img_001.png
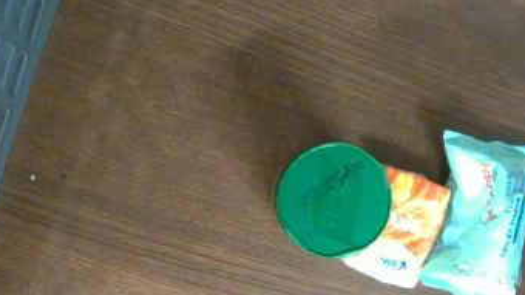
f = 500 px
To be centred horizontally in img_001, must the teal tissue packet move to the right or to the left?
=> Left.
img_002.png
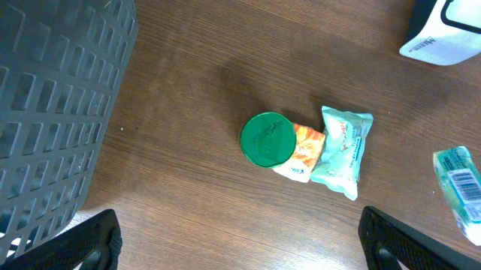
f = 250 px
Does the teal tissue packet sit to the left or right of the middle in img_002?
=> Right.
